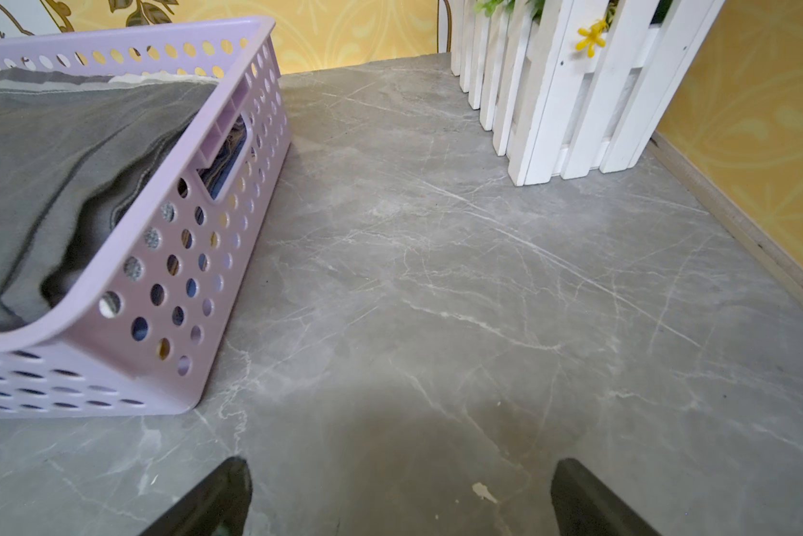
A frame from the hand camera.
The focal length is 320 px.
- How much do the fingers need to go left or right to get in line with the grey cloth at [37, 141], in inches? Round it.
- 8 inches to the left
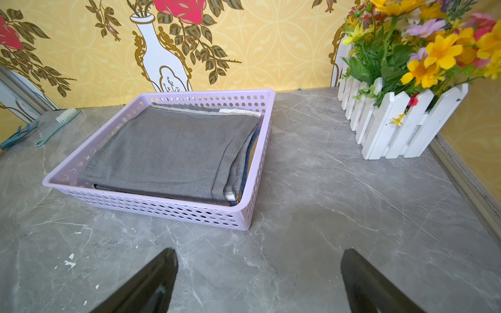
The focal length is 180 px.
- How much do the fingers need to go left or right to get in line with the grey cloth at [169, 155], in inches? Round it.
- 6 inches to the left
